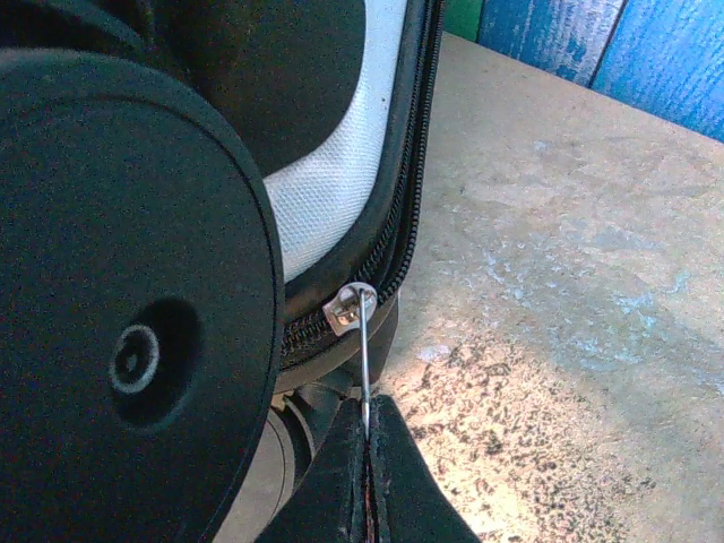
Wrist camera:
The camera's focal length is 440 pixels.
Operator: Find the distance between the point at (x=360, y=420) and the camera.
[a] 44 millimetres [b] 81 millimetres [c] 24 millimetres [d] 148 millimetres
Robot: [b] 81 millimetres
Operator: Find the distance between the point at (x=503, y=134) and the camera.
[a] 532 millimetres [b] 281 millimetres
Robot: [b] 281 millimetres
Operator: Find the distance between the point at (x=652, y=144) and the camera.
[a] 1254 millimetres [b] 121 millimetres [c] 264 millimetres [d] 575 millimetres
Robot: [c] 264 millimetres
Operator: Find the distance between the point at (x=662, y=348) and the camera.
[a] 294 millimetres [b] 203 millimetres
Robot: [b] 203 millimetres
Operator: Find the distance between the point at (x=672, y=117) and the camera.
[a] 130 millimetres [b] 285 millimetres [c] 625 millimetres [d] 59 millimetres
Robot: [b] 285 millimetres
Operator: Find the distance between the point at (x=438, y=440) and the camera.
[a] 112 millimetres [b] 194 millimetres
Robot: [b] 194 millimetres
